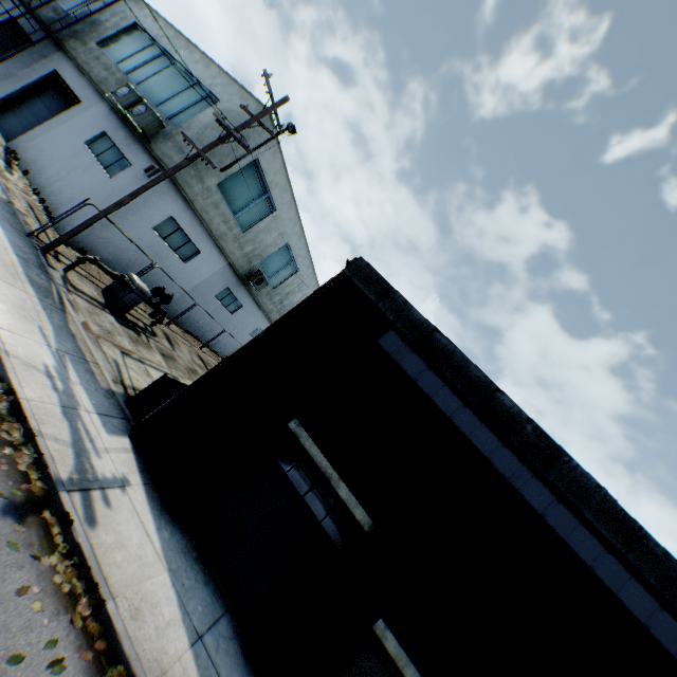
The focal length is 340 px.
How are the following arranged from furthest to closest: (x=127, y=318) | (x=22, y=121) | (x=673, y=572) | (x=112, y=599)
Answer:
(x=22, y=121)
(x=127, y=318)
(x=673, y=572)
(x=112, y=599)

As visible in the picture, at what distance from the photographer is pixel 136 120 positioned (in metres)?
14.1

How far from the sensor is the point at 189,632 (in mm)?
5500

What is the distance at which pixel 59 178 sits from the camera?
14.5 meters

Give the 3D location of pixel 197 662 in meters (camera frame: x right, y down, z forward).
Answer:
(-2.18, 4.99, 5.21)

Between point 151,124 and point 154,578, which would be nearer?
point 154,578

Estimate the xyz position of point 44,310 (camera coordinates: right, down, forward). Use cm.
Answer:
(-738, -71, 852)

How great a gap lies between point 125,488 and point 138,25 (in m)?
23.6

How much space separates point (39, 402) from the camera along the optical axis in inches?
241

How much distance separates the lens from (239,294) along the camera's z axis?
22859 millimetres

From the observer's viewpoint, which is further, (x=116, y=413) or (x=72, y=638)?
(x=116, y=413)

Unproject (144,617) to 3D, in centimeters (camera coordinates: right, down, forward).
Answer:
(-284, 409, 496)

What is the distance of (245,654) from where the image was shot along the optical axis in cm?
625

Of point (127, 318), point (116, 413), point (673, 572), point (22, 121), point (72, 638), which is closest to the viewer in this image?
point (72, 638)

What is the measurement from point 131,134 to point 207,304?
31.0ft

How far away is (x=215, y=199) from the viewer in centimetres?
1609

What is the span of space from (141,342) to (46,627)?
1065 centimetres

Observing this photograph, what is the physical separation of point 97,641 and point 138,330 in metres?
11.6

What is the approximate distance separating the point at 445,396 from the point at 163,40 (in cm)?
2236

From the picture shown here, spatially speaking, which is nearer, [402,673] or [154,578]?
[154,578]

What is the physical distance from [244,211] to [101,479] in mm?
15021

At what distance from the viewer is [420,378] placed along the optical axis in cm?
638

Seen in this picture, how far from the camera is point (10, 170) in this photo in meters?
13.7
